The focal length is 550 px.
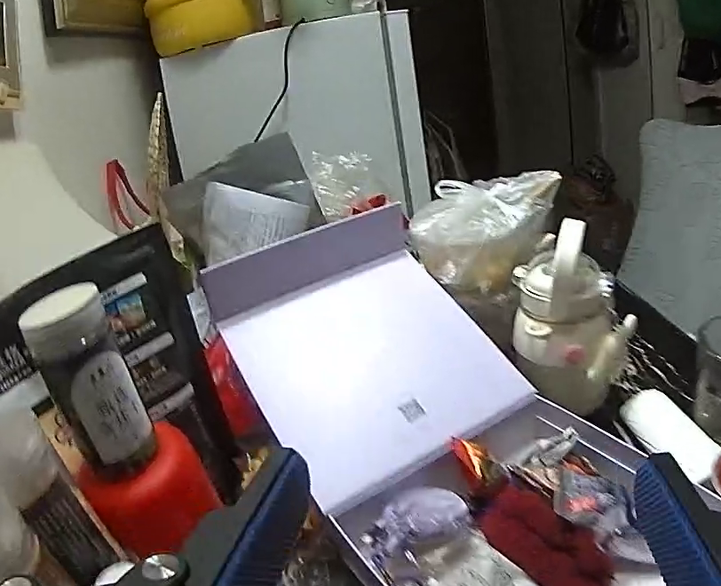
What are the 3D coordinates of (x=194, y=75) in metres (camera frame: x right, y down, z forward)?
(-0.347, -0.428, 0.997)

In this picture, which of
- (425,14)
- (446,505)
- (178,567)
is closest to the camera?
(178,567)

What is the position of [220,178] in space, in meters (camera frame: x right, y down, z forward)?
(-0.180, -0.143, 0.664)

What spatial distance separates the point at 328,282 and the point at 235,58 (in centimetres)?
66.2

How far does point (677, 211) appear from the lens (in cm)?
90.0

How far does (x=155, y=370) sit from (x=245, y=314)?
0.395 feet

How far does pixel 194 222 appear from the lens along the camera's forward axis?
2.281 ft

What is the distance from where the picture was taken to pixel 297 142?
1.07 meters

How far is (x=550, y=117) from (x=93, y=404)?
3.43 m

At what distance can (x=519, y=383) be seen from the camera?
483 mm

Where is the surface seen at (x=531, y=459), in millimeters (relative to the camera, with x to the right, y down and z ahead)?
(155, 156, 472)

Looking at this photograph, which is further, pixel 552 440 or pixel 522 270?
pixel 522 270

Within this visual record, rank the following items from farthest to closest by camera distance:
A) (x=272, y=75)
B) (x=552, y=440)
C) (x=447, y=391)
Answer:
(x=272, y=75) > (x=447, y=391) > (x=552, y=440)

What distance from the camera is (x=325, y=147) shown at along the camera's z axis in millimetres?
1088

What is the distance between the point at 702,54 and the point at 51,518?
86.02 inches

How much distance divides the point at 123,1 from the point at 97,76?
0.16 m

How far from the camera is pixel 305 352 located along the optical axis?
502 mm

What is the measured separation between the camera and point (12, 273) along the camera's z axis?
48.2 centimetres

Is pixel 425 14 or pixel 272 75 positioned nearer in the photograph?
pixel 272 75

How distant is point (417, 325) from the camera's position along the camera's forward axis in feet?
1.73

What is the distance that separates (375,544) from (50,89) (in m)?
0.73

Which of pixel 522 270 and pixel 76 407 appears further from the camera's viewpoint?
pixel 522 270

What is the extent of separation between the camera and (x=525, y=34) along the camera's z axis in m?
3.21
